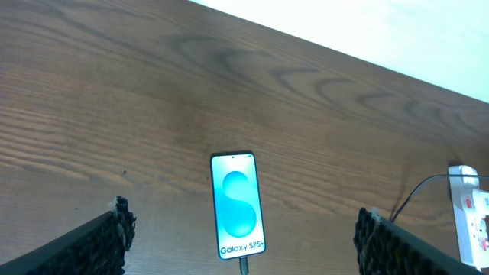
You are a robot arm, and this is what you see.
What is the two-direction offset between the gripper axis and the phone at (x=240, y=229)? (Unit: inches) -> 0.4 inches to the left, then 8.8 inches down
What is the projected distance from the fingertips to the phone at (x=240, y=229) along the approach direction? (Unit: inches) -> 8.3 inches
